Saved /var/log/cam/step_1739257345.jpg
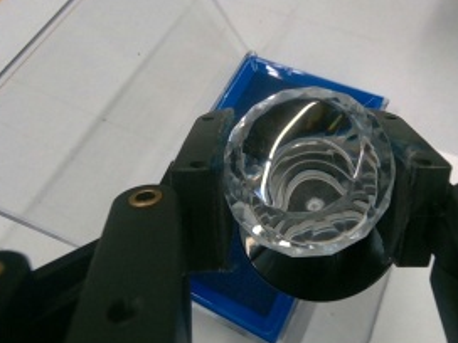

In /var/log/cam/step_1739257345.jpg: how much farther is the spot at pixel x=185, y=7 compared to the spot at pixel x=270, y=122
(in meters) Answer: 0.167
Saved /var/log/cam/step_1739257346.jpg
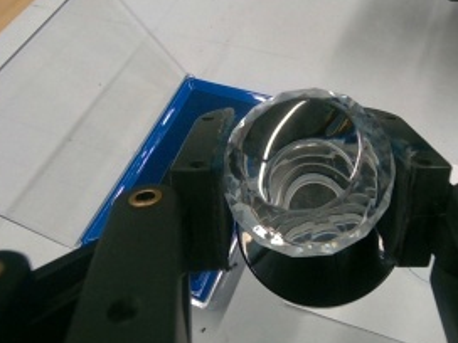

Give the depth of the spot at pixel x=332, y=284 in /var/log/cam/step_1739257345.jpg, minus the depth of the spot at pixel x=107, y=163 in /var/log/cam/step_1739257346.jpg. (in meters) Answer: -0.169
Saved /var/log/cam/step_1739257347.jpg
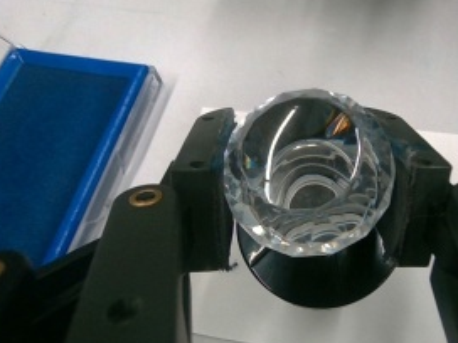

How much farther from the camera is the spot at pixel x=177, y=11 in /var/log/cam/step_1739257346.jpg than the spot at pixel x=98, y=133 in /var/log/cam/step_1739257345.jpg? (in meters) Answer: 0.096
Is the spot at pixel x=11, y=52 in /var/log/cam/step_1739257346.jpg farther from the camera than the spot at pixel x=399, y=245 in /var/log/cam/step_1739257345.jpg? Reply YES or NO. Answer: YES.
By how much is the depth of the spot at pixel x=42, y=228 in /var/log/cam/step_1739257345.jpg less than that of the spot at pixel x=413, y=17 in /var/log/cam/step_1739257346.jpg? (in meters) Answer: 0.048
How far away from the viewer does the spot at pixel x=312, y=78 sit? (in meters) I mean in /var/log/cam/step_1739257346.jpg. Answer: 0.259
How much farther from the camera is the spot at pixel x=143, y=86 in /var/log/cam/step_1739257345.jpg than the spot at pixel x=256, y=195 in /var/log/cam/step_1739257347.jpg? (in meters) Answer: 0.153
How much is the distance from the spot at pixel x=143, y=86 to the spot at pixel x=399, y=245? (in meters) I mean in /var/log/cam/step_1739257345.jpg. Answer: 0.200
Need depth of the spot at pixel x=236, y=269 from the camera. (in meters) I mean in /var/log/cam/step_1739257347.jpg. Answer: 0.160
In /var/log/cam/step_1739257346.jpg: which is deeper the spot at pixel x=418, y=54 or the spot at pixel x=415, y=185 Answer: spot at pixel x=418, y=54
